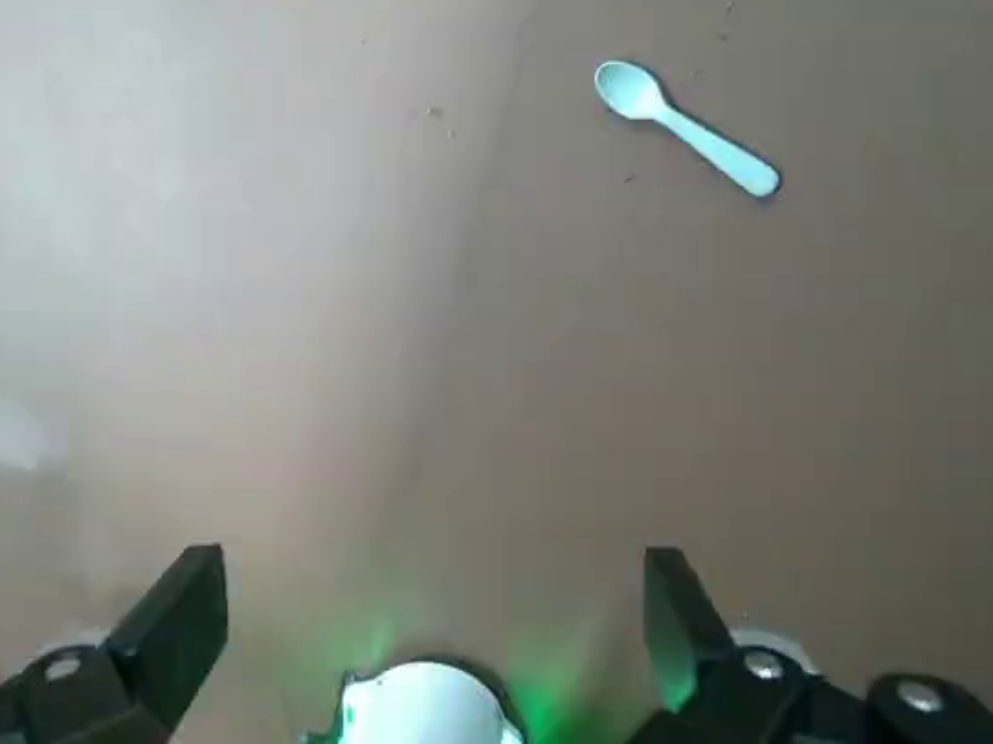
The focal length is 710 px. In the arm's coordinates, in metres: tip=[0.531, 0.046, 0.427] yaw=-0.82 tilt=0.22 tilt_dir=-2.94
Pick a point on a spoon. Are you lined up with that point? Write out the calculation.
Spoon: at (630, 90)
Where the gripper would land: (530, 217)
Offset right in the image ~ 0.072 m
Offset up in the image ~ 0.094 m
Image right, in the arm's axes = (cos(yaw), sin(yaw)) = (cos(-0.82), sin(-0.82)) = (0.682, -0.731)
Image up, in the arm's axes = (-sin(yaw), cos(yaw)) = (0.731, 0.682)
Move = offset right * image right + offset up * image up = 0.072 * (0.682, -0.731) + 0.094 * (0.731, 0.682) = (0.118, 0.011) m
New position = tip + move = (0.531, 0.046) + (0.118, 0.011) = (0.649, 0.057) m
Distance to move = sqrt(0.118**2 + 0.011**2) = 0.119 m
Lined up (within 0.02 m)? 0.119 >= 0.02, so no
